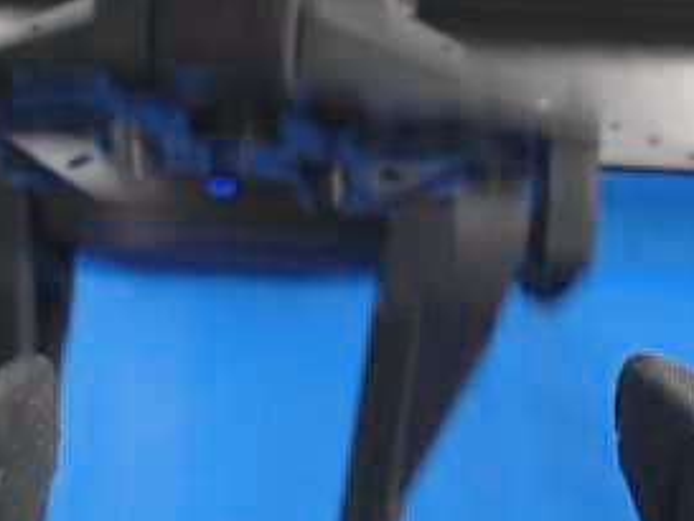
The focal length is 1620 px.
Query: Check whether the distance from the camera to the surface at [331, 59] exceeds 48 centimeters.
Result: no
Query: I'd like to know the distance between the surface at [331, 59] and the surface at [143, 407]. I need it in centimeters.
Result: 30.8 centimeters
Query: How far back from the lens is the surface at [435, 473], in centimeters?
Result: 55.4 centimeters
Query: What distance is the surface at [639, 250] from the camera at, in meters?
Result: 0.649 meters
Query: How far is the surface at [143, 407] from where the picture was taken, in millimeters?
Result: 564 millimeters
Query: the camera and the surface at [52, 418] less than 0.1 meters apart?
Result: no
